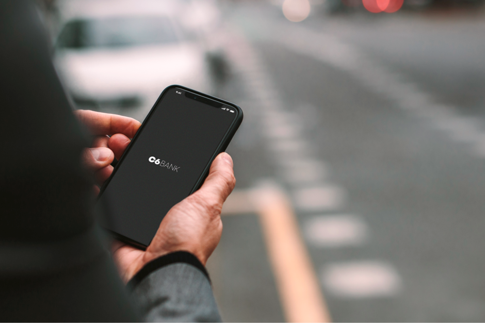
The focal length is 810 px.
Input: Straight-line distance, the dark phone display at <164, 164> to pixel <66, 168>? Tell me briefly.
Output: Approximately 25.4cm.
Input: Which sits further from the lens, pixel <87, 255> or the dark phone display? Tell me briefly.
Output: Looks like the dark phone display.
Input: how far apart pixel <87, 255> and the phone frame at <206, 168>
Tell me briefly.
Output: Around 23.9cm.
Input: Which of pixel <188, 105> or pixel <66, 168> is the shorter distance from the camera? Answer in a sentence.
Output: The nearer one is pixel <66, 168>.
